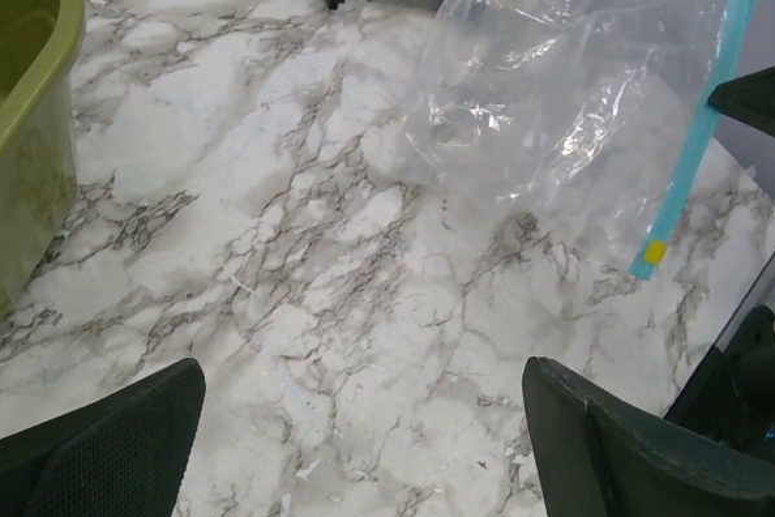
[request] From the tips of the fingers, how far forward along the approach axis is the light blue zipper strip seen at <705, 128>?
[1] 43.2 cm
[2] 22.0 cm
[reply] 2
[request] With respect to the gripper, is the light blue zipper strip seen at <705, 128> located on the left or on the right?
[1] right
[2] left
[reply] 1
